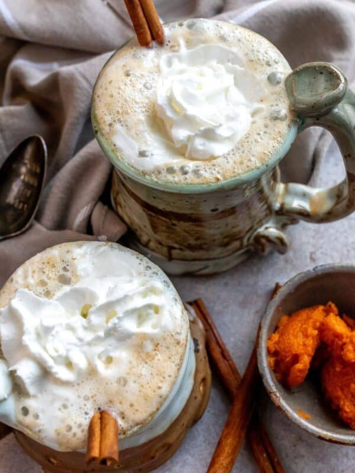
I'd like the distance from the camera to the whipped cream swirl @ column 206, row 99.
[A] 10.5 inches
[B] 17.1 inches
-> [B] 17.1 inches
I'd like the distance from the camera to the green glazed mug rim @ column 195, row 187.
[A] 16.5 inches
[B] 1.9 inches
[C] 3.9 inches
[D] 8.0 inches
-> [A] 16.5 inches
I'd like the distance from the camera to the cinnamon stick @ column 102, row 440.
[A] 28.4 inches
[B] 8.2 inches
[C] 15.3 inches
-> [C] 15.3 inches
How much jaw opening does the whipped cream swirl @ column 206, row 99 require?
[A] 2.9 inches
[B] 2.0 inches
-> [B] 2.0 inches
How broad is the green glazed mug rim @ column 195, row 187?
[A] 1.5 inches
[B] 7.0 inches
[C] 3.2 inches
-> [C] 3.2 inches
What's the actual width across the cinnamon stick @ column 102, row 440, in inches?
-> 0.5 inches
